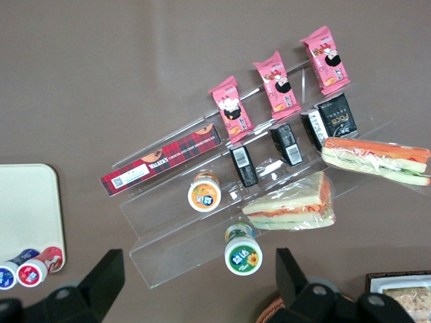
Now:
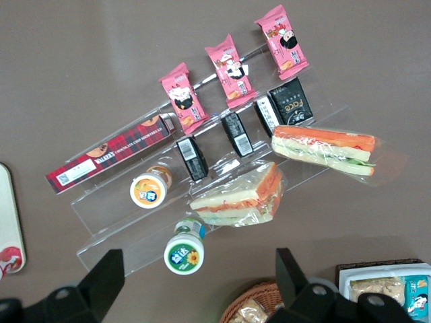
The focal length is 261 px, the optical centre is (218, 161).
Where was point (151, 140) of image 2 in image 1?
[204, 147]
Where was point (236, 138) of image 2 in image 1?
[287, 148]
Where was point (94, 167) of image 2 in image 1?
[148, 172]
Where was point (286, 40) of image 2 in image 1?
[331, 58]
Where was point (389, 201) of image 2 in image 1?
[419, 212]
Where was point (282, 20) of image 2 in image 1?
[328, 40]
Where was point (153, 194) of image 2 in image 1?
[209, 199]
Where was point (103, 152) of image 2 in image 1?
[157, 157]
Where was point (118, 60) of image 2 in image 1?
[167, 72]
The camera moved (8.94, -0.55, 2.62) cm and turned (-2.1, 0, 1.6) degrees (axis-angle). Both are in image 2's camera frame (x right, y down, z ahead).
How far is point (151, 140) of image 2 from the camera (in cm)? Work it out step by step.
In image 1: (204, 147)
Lens distortion: small
With the camera's turn undone = (204, 147) rotated by (2.1, 0, -1.6) degrees = (203, 138)
Parallax in x = 203 - 151 = 52 px
Pixels from centre = 203 - 218 = -15 px
Depth = (focal length * move right - pixels from centre * move ahead) / parallax = (261 * 8.94 - (-15) * 2.62) / 52 = (2333.34 - (-39.3)) / 52 = 2372.64 / 52 = 45.6 cm
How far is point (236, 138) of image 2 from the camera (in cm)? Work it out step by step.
In image 1: (287, 148)
Lens distortion: small
With the camera's turn undone = (287, 148) rotated by (2.1, 0, -1.6) degrees = (287, 136)
Parallax in x = 287 - 236 = 51 px
Pixels from centre = 287 - 218 = 69 px
Depth = (focal length * move right - pixels from centre * move ahead) / parallax = (261 * 8.94 - 69 * 2.62) / 51 = (2333.34 - 180.78) / 51 = 2152.56 / 51 = 42.2 cm
